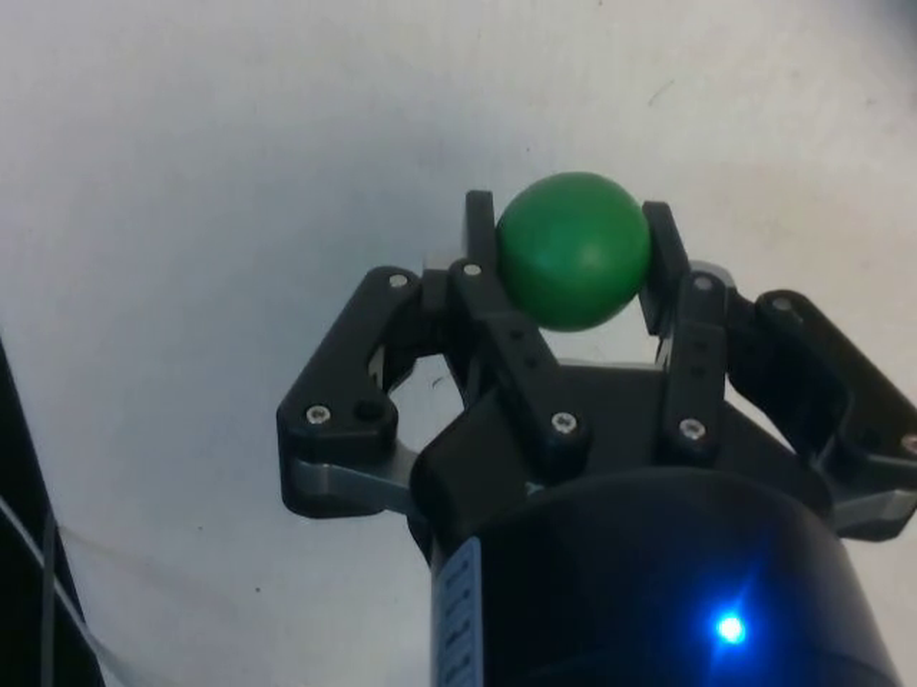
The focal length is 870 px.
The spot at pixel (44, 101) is 0.0 in above the table.
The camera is 13.5 in above the table.
